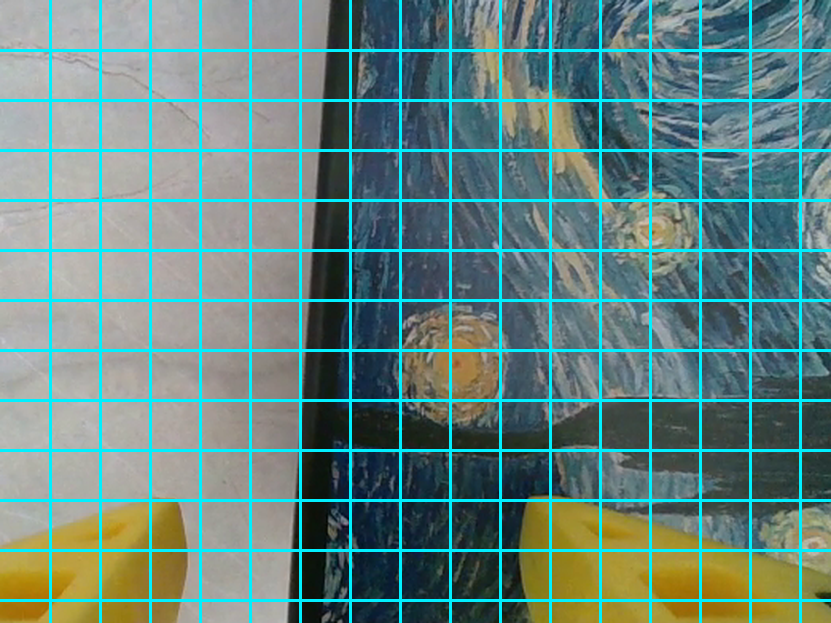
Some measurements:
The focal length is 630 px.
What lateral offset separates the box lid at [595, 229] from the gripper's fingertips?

Seen from the wrist camera, the box lid at [595, 229] is offset from the fingertips by 3.5 cm to the right.

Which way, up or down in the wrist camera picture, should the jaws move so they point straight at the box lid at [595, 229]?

To point right at the box lid at [595, 229], the image-frame shift for the gripper is up.

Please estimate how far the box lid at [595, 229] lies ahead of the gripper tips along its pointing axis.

Looking down the gripper's axis, the fingertips are behind the box lid at [595, 229] by 1.8 cm.

